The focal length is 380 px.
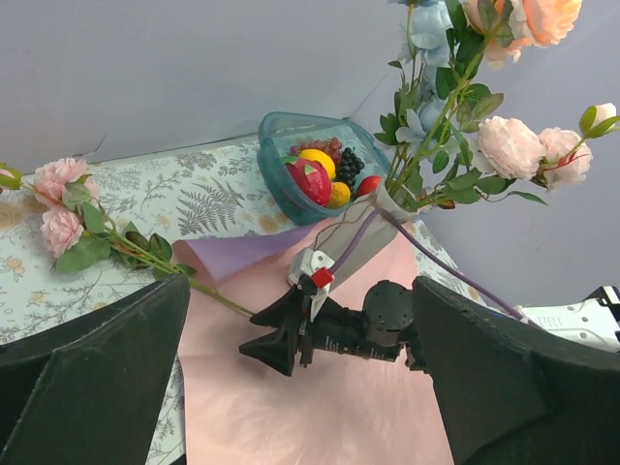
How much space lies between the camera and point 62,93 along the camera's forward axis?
0.439 meters

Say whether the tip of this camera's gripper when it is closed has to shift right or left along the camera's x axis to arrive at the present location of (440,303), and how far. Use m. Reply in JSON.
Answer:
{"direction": "right", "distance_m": 0.045}

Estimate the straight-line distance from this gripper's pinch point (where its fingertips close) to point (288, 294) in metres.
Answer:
0.364

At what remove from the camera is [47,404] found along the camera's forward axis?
0.222ft

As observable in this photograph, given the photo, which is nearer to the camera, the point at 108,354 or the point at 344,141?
the point at 108,354

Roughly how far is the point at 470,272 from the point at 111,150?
926 mm

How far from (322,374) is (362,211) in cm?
26.5

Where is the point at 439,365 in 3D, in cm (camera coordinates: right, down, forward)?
(4.3, 4.1, 11.9)

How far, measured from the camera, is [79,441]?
78mm

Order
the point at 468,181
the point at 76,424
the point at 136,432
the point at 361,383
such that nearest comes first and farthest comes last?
the point at 76,424, the point at 136,432, the point at 468,181, the point at 361,383

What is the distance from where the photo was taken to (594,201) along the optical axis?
2.747 feet

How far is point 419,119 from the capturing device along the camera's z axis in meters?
0.424

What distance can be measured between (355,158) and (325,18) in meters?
0.342

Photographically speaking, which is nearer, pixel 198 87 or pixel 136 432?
pixel 136 432

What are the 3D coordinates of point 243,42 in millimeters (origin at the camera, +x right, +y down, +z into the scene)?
(-88, -291, 566)

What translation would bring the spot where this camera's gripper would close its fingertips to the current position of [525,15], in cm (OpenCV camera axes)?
(16.2, -17.7, 12.1)

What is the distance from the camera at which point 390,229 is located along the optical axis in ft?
1.668

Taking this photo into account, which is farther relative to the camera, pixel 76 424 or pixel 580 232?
pixel 580 232

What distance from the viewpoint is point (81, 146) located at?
1.739 ft

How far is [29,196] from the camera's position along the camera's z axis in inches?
18.76

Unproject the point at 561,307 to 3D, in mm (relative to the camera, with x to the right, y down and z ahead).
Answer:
(327, 90, 474)

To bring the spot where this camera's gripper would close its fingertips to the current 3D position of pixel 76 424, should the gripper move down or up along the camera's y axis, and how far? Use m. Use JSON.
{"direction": "down", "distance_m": 0.020}

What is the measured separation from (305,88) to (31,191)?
0.558m

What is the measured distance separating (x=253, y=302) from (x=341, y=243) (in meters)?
0.169

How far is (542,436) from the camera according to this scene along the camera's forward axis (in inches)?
2.73

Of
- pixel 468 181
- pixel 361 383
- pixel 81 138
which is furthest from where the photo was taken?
pixel 361 383

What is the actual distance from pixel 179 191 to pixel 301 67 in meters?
0.338
